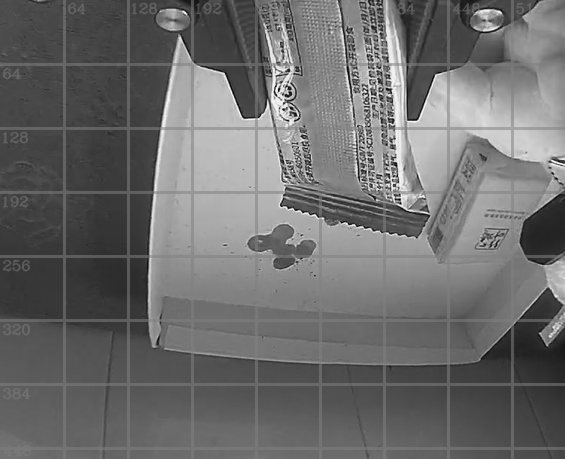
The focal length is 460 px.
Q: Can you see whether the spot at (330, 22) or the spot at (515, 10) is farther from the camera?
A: the spot at (330, 22)
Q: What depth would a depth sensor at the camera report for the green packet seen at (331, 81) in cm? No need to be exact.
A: approx. 10cm
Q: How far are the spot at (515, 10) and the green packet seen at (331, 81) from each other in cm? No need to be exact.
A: approx. 5cm
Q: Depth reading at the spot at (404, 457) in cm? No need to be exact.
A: approx. 33cm
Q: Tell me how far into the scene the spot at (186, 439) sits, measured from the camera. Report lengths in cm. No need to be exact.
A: approx. 30cm
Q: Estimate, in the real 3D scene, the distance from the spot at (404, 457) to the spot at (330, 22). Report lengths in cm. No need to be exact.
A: approx. 34cm
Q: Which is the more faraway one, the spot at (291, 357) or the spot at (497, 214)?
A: the spot at (291, 357)
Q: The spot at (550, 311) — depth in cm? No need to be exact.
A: approx. 38cm
